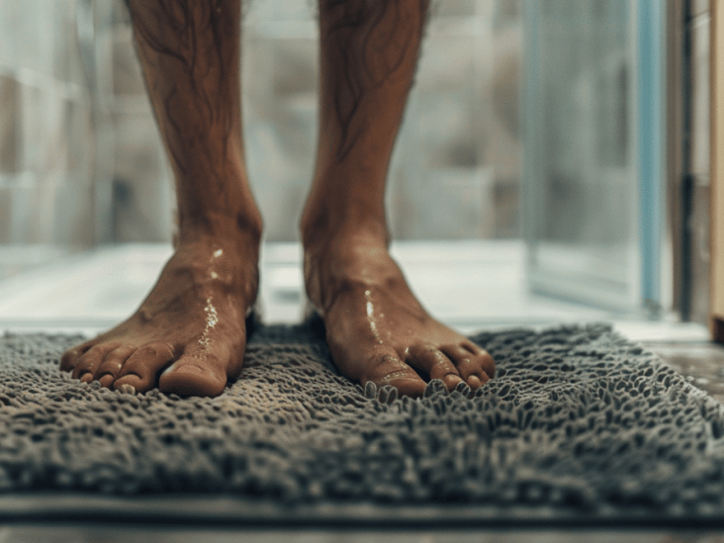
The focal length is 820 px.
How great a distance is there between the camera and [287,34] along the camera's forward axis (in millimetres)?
2657

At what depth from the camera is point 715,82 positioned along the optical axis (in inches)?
46.0

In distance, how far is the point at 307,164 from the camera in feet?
8.75

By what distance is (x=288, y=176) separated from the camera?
2.66m

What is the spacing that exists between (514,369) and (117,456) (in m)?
0.46

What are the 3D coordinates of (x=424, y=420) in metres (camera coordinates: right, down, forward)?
(0.05, 0.12, 0.66)

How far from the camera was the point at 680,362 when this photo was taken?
105 centimetres

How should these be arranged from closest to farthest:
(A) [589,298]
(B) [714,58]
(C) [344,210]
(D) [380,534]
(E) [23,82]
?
(D) [380,534]
(C) [344,210]
(B) [714,58]
(A) [589,298]
(E) [23,82]

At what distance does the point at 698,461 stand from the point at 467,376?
0.80 feet

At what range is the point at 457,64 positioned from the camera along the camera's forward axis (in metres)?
2.76

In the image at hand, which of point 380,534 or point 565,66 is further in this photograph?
point 565,66

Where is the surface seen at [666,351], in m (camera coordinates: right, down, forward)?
(0.39, 0.10, 1.12)

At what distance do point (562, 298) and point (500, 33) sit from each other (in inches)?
54.8

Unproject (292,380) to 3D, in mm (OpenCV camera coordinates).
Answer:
(-69, 107, 815)

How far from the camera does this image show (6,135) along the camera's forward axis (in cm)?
172

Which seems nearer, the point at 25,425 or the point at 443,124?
the point at 25,425

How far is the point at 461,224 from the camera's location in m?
2.78

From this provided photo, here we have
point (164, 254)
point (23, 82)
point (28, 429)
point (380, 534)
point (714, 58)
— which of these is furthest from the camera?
point (164, 254)

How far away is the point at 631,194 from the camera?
1.41 meters

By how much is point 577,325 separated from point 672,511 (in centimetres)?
58

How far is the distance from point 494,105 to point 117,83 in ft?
4.09

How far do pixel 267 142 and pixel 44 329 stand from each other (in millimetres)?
1572

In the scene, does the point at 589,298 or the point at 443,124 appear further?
the point at 443,124
